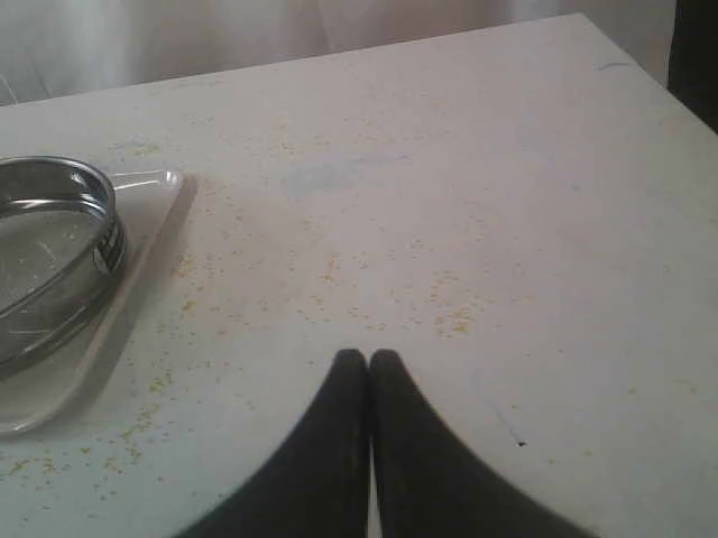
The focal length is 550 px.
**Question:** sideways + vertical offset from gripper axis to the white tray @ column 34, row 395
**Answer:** Left by 18.7 cm and down by 12.0 cm.

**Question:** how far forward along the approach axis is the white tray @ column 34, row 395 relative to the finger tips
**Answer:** 17.4 cm.

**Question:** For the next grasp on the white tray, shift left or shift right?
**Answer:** Left.

